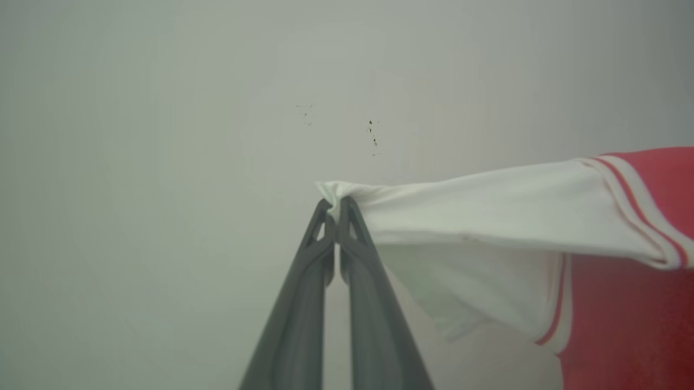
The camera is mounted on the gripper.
Input: Give me the depth of the surface at (249, 83).
[A] 481 mm
[B] 342 mm
Output: A
Input: Does the surface at (137, 95) lie beyond 200 mm of the camera?
[A] No
[B] Yes
Output: B
Input: How far apart are the surface at (137, 95) and the surface at (249, 83) in real space, point to point?
[A] 724 mm
[B] 98 mm
[C] 372 mm
[D] 191 mm
Output: D
